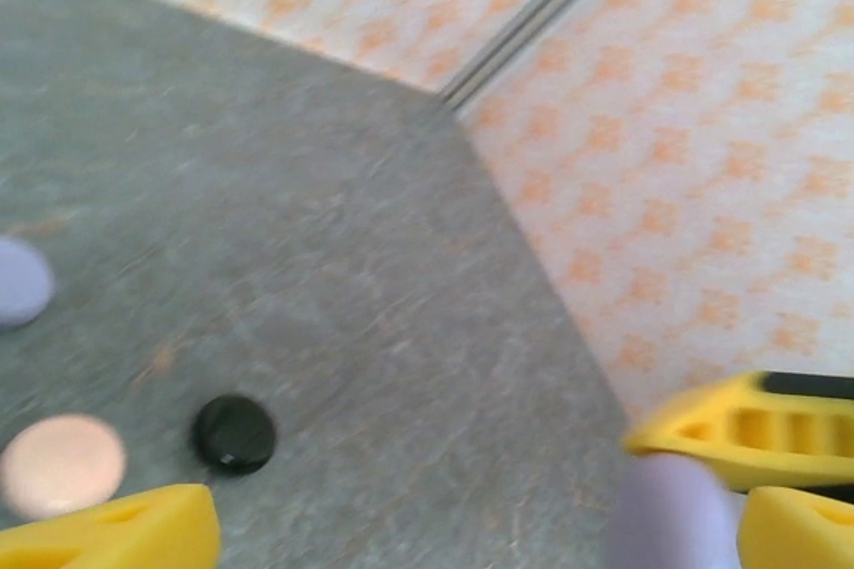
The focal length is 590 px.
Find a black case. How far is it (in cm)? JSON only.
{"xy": [234, 434], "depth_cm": 33.6}
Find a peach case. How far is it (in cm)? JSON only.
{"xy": [61, 462], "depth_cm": 26.6}
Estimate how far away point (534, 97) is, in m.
0.866
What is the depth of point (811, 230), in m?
0.688
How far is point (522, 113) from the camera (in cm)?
87.9
